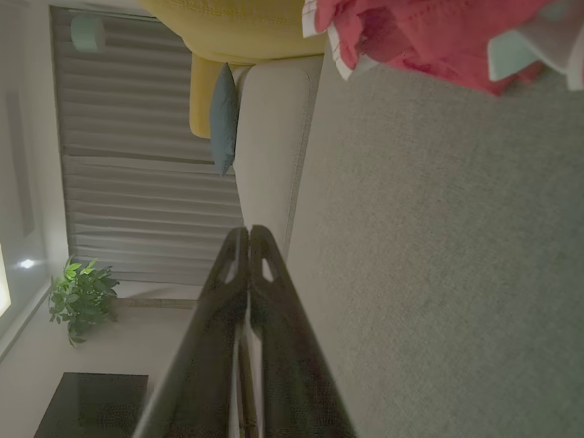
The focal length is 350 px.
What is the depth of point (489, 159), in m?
0.150
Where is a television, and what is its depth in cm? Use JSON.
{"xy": [97, 399], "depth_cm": 278.0}
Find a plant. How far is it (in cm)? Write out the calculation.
Location: (82, 296)
Edge pixels: (78, 342), (86, 266)
Span in pixels = √((86 − 78)² + (342 − 266)²) = 76 px
Real span ≈ 76.0 cm
Distance = focal length × real span ÷ span in pixels = 350 × 76.0 ÷ 76 = 350.0 cm
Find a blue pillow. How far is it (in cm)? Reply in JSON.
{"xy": [224, 102], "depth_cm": 176.7}
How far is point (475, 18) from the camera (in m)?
0.105
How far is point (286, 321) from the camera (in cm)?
7.0
